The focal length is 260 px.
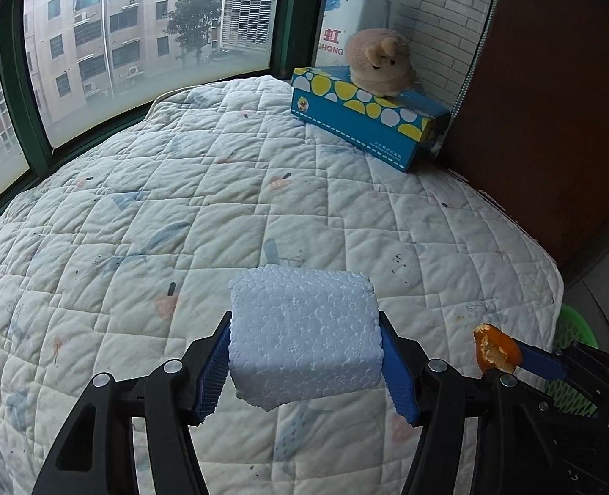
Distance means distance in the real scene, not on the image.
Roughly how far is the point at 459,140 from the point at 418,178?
10.9 centimetres

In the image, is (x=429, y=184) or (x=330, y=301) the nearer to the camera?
(x=330, y=301)

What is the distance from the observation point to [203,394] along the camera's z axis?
6.6 centimetres

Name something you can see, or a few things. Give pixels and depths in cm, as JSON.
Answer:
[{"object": "white foam block", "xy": [304, 335], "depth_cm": 9.6}, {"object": "quilt-covered bed", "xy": [219, 199], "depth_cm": 26.7}, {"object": "blue tissue box", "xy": [367, 115], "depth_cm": 31.0}, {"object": "plush toy", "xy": [382, 64], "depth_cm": 23.3}]

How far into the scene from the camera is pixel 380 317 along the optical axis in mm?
108

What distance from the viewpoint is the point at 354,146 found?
1.203 ft

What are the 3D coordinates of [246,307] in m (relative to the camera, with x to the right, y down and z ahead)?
(-0.023, 0.023, 0.099)

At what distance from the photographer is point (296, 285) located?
108 millimetres

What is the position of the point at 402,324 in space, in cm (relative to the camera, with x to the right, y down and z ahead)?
(8.3, 6.5, 20.2)

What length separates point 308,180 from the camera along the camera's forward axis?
0.299 m

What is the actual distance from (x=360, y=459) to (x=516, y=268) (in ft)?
0.965

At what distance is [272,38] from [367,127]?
43.5cm

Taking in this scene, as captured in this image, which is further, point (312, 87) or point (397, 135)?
point (312, 87)

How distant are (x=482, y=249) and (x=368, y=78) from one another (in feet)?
0.830

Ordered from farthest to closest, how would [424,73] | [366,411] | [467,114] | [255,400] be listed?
[424,73]
[467,114]
[366,411]
[255,400]

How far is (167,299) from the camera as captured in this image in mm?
192

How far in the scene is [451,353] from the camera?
0.188 meters

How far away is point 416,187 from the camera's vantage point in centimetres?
32.0
